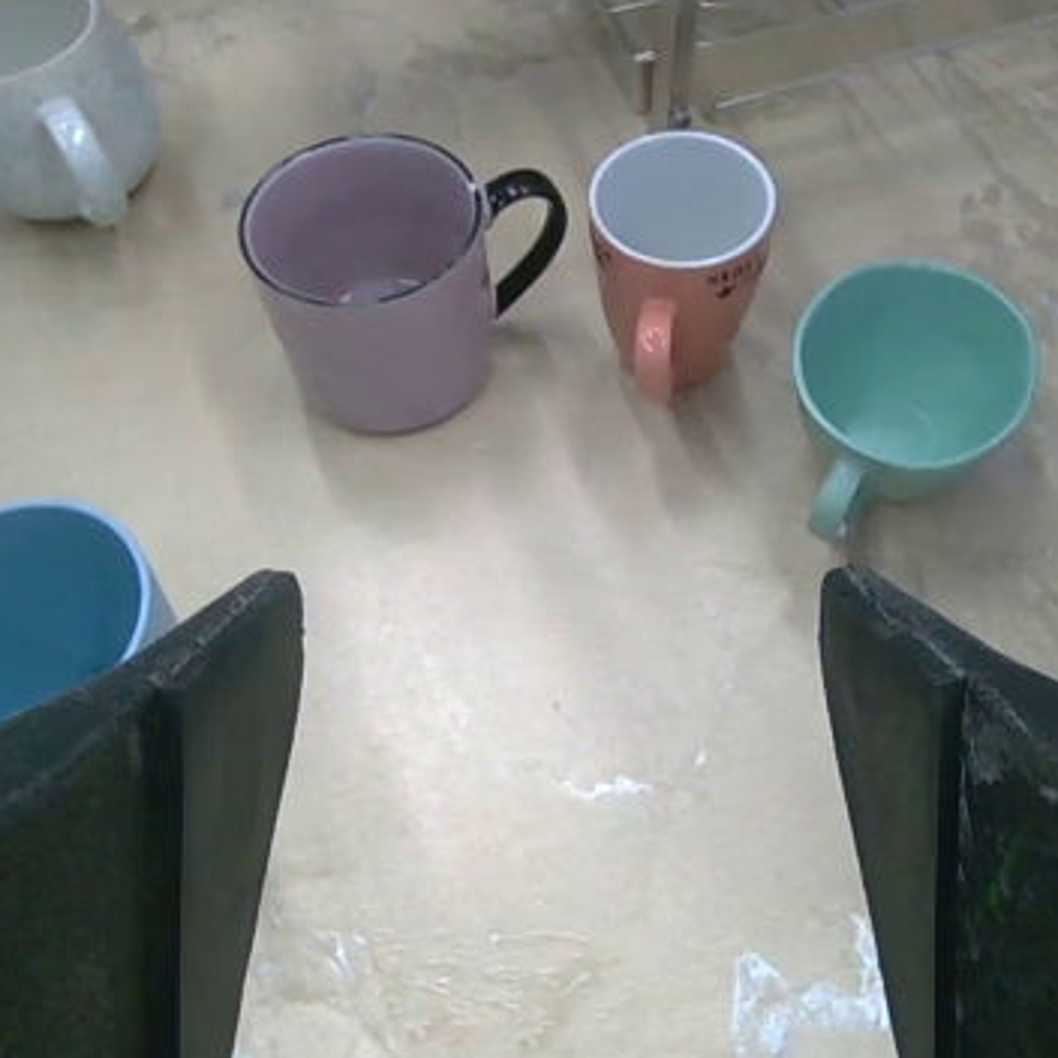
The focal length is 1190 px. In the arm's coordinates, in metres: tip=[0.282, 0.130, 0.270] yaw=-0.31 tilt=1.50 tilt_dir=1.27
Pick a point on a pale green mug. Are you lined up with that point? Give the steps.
Pale green mug: pixel (918, 365)
Going straight down, the gripper lands at: (595, 999)
Error right in the picture ≈ 0.129 m
Error up in the picture ≈ 0.224 m
Picture right, in the arm's axes = (cos(yaw), sin(yaw)) = (cos(-0.31), sin(-0.31)) = (0.952, -0.305)
Picture up, in the arm's axes = (-sin(yaw), cos(yaw)) = (0.305, 0.952)
Move = error right × picture right + error up × picture up = 0.129 × (0.952, -0.305) + 0.224 × (0.305, 0.952) = (0.191, 0.174) m
Target = tip + move = (0.282, 0.130) + (0.191, 0.174) = (0.473, 0.304) m
Distance to move = √(0.191² + 0.174²) = 0.258 m
Lined up (within 0.02 m)? 0.258 ≥ 0.02, so no
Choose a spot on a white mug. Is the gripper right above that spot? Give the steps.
White mug: pixel (37, 85)
Going straight down, the gripper lands at: (595, 999)
Error right in the picture ≈ -0.227 m
Error up in the picture ≈ 0.334 m
Picture right, in the arm's axes = (cos(yaw), sin(yaw)) = (cos(-0.31), sin(-0.31)) = (0.952, -0.305)
Picture up, in the arm's axes = (-sin(yaw), cos(yaw)) = (0.305, 0.952)
Move = error right × picture right + error up × picture up = -0.227 × (0.952, -0.305) + 0.334 × (0.305, 0.952) = (-0.114, 0.387) m
Target = tip + move = (0.282, 0.130) + (-0.114, 0.387) = (0.168, 0.517) m
Distance to move = √((-0.114)² + 0.387²) = 0.403 m
Lined up (within 0.02 m)? 0.403 ≥ 0.02, so no
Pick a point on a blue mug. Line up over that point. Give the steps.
Blue mug: pixel (37, 596)
Going straight down, the gripper lands at: (595, 999)
Error right in the picture ≈ -0.173 m
Error up in the picture ≈ 0.104 m
Picture right, in the arm's axes = (cos(yaw), sin(yaw)) = (cos(-0.31), sin(-0.31)) = (0.952, -0.305)
Picture up, in the arm's axes = (-sin(yaw), cos(yaw)) = (0.305, 0.952)
Move = error right × picture right + error up × picture up = -0.173 × (0.952, -0.305) + 0.104 × (0.305, 0.952) = (-0.133, 0.152) m
Target = tip + move = (0.282, 0.130) + (-0.133, 0.152) = (0.149, 0.282) m
Distance to move = √((-0.133)² + 0.152²) = 0.202 m
Lined up before the move (within 0.02 m)? 0.202 ≥ 0.02, so no
